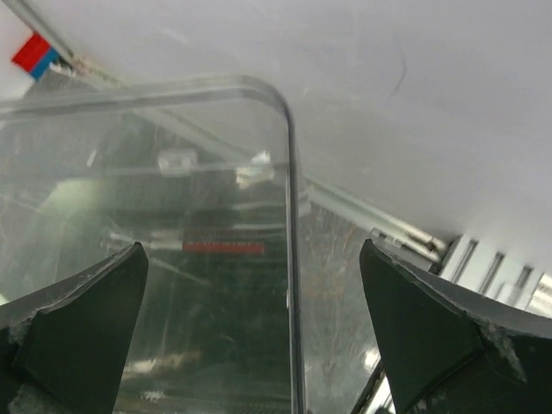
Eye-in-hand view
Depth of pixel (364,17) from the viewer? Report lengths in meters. 0.237 m
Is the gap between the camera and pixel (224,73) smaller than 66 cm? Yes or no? yes
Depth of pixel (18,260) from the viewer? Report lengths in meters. 0.536 m
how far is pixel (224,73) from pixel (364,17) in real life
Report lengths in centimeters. 21.2 cm
